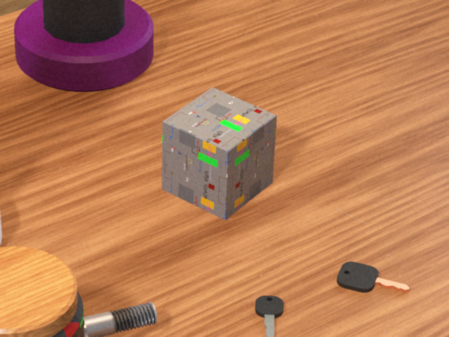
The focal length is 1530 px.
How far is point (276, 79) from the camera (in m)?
1.315
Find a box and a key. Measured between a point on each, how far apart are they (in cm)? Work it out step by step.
Box: pixel (218, 152), depth ≈ 112.1 cm
Key: pixel (269, 311), depth ≈ 106.4 cm
Difference across the image ≈ 11.7 cm
Depth difference = 112.1 − 106.4 = 5.7 cm
Total distance = √(difference across the image² + depth difference²) = √(11.7² + 5.7²) = 13.0 cm
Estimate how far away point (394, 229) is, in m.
1.150
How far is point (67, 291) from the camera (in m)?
0.924
